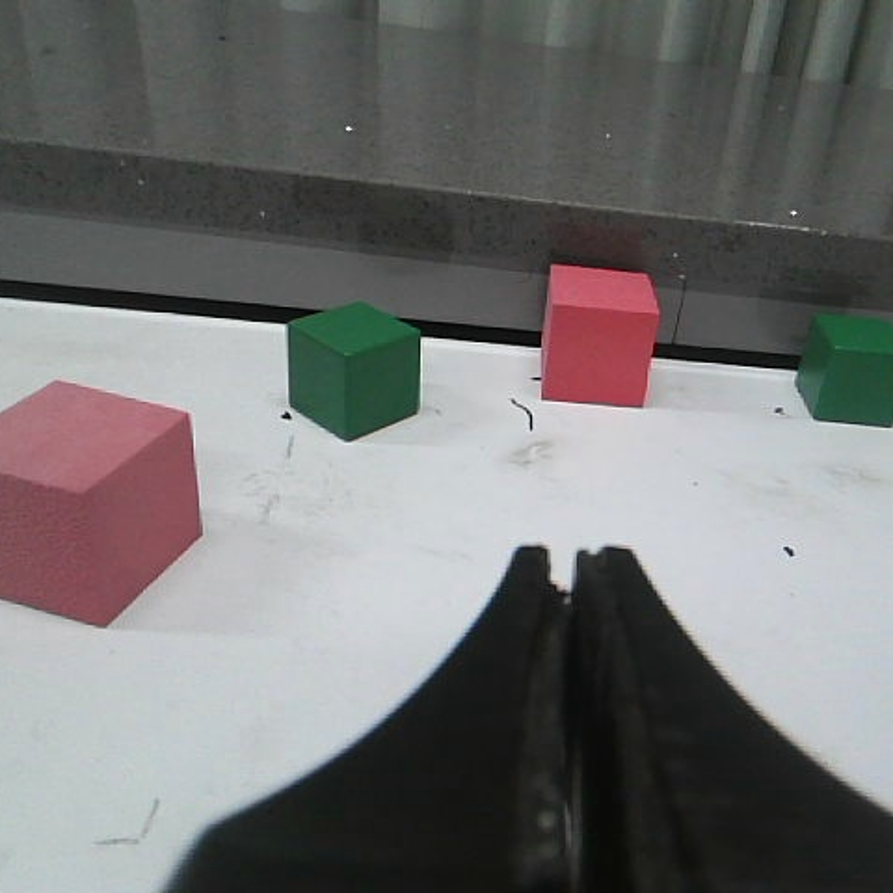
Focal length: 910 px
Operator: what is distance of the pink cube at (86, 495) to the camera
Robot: 12.0 in
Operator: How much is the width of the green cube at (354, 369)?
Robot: 2.5 in
